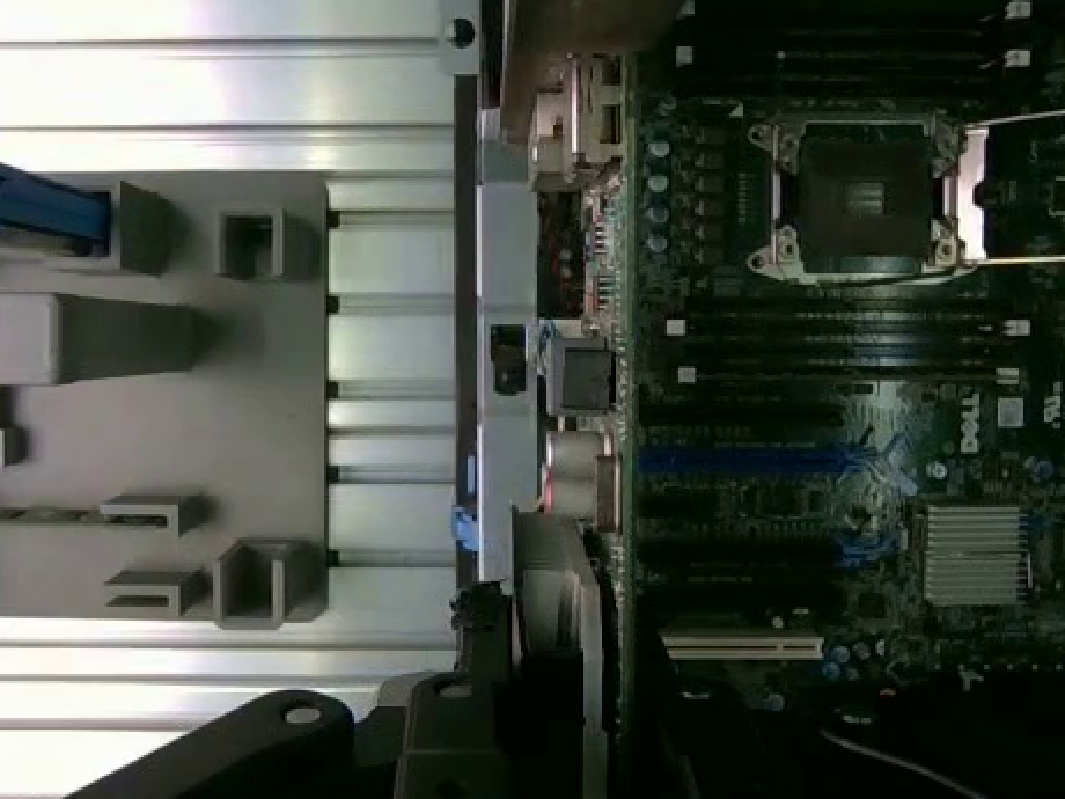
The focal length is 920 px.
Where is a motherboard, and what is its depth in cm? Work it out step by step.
Location: (883, 248)
Edges: (878, 17), (896, 684)
Apparent span = sqrt((896 - 878)**2 + (684 - 17)**2) = 667 px
Actual span ~ 29.7 cm
Depth = focal length * actual span / apparent span = 920 * 29.7 / 667 = 41.0 cm
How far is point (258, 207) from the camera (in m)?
0.38
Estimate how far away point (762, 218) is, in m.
0.40
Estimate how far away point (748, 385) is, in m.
0.40
